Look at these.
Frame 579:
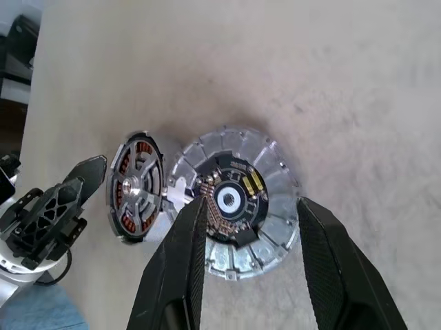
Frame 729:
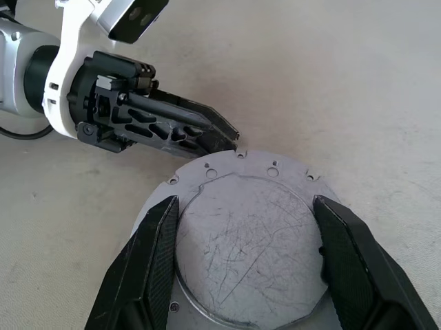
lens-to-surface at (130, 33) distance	150 mm
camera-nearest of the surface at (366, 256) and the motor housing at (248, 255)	the surface at (366, 256)
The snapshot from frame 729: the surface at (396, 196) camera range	150 mm
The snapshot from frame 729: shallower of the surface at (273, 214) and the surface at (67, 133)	the surface at (273, 214)
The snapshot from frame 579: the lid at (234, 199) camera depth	165 mm
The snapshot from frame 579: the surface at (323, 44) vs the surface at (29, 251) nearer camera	the surface at (323, 44)
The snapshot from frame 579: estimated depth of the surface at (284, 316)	159 mm
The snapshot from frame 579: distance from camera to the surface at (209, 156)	175 mm
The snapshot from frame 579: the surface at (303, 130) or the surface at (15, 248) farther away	the surface at (15, 248)
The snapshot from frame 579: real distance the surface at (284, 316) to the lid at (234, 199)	75 mm
